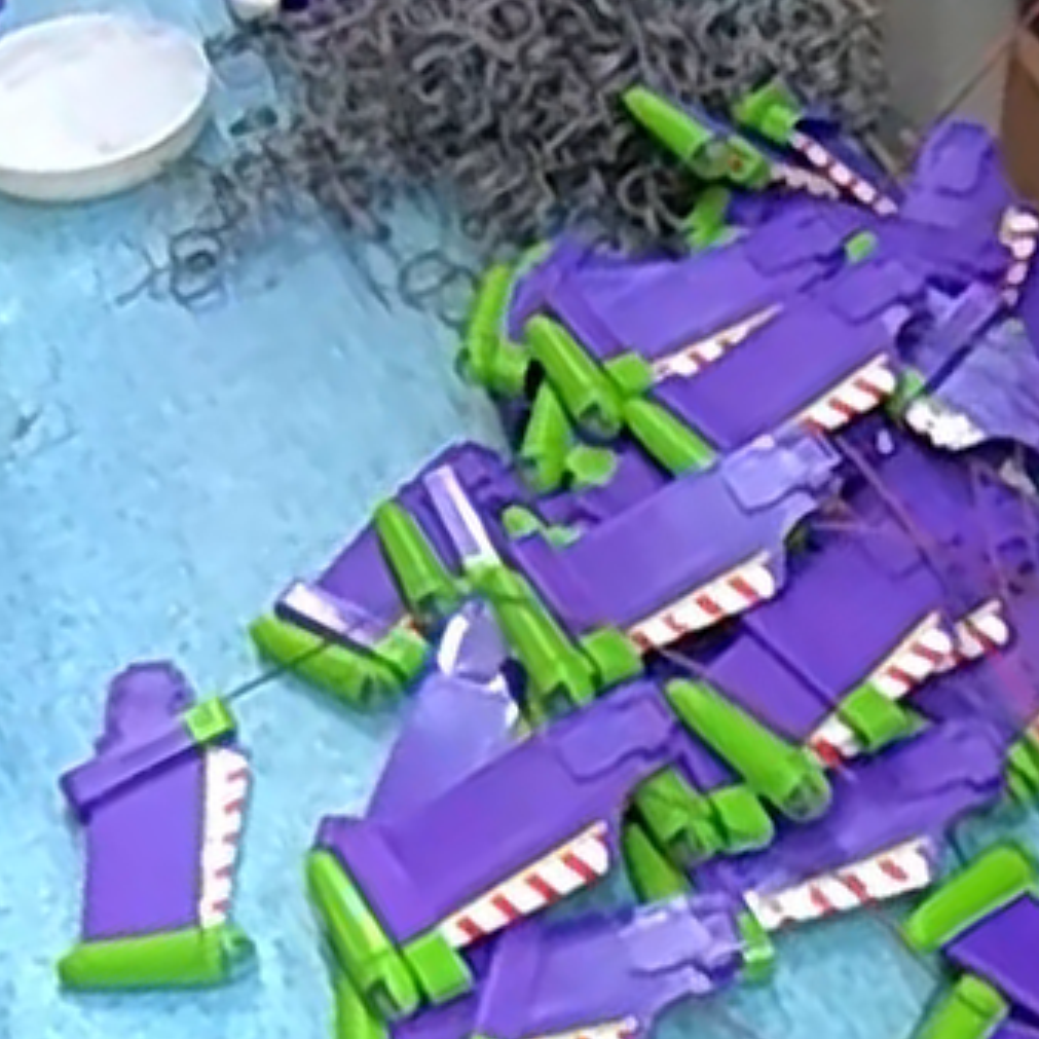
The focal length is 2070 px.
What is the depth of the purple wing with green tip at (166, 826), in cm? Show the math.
Endpoints: (155, 661), (153, 990)
Physical size ≈ 8.0 cm
Size in the image = √((155 - 153)² + (990 - 661)²) = 329 px
Distance = focal length × physical size / size in the image = 2070 × 8.0 / 329 = 50.3 cm
